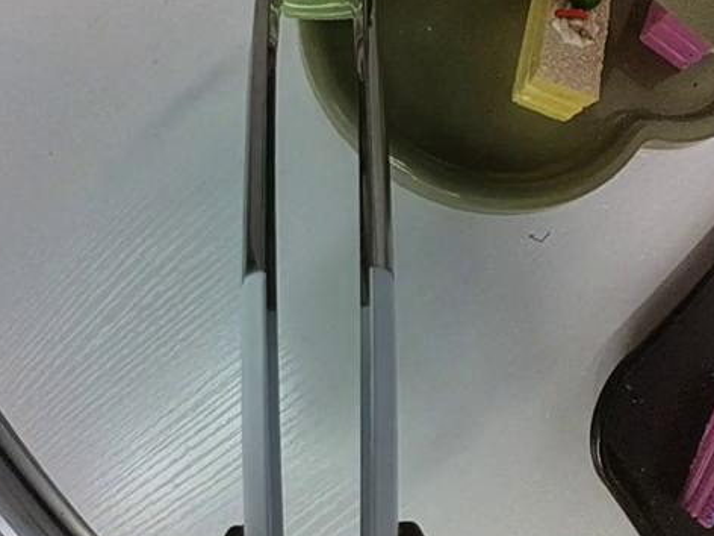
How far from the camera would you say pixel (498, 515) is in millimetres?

214

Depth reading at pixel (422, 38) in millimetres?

208

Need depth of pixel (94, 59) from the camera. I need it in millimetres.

208

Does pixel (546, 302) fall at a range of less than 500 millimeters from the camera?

yes

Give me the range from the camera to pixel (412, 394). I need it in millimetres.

213

